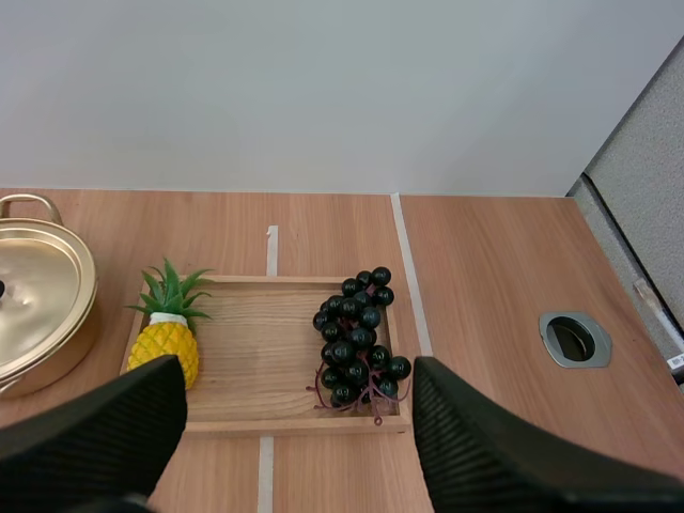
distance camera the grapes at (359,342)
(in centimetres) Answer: 36.8
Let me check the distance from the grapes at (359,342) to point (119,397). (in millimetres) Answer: 293
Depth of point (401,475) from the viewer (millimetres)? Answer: 363
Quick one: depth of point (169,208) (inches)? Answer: 20.3
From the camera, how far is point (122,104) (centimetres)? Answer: 42.7
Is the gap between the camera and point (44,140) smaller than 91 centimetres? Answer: Yes.
